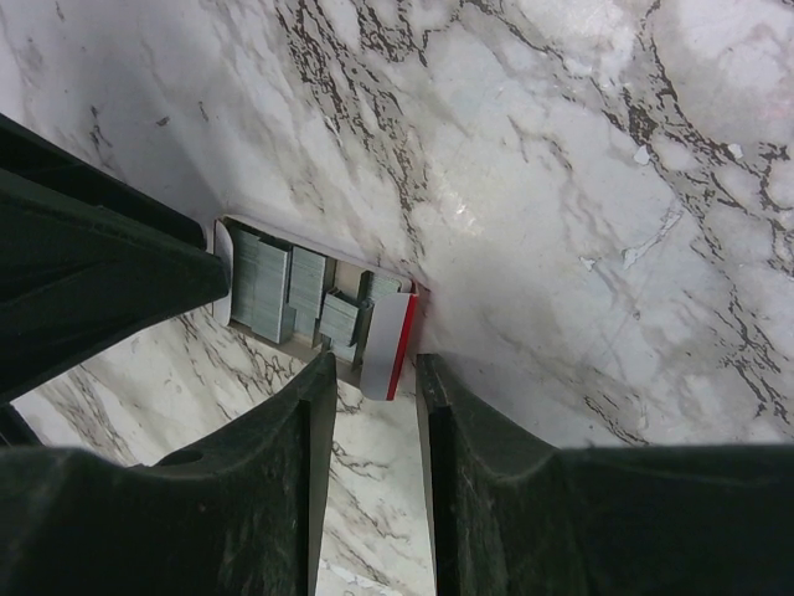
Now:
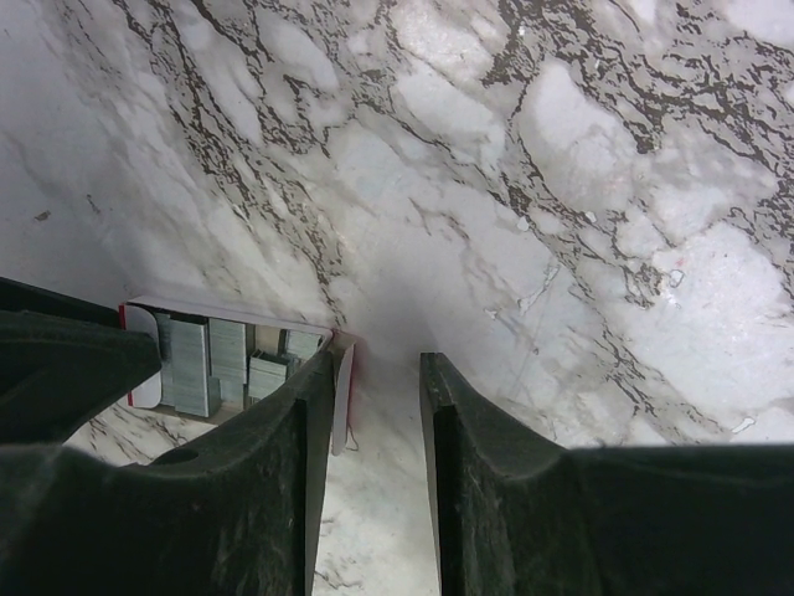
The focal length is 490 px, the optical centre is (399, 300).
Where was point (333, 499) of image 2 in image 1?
[389, 445]
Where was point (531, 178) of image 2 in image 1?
[661, 96]
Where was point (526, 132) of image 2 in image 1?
[663, 36]
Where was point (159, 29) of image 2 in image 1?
out of view
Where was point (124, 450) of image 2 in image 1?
[211, 357]
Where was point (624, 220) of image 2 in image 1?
[784, 157]
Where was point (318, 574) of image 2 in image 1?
[368, 517]
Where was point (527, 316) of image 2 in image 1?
[632, 270]
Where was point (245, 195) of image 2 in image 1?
[337, 106]
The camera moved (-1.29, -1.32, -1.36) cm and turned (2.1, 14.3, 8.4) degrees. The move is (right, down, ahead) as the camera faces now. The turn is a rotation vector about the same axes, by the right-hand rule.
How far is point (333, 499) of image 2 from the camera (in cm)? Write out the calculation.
Same point in image 1: (389, 445)
Lens distortion: small
Without the rotation = (389, 445) rotated by (-2.1, -14.3, -8.4) degrees = (287, 479)
Parallax in x = 287 − 333 = -46 px
Pixels from centre = 287 − 399 = -112 px
Depth = (focal length × move right − pixels from centre × move ahead) / parallax = (490 × (-1.29) − (-112) × (-1.36)) / (-46) = (-632.1 − 152.32) / (-46) = -784.42 / (-46) = 17.1 cm
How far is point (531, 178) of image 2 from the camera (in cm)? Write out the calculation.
Same point in image 1: (661, 96)
Lens distortion: small
Without the rotation = (661, 96) rotated by (-2.1, -14.3, -8.4) degrees = (490, 109)
Parallax in y = 109 − 178 = -69 px
Pixels from centre = 109 − 300 = -191 px
Depth = (focal length × move down − pixels from centre × move ahead) / parallax = (490 × (-1.32) − (-191) × (-1.36)) / (-69) = (-646.8 − 259.76) / (-69) = -906.56 / (-69) = 13.1 cm
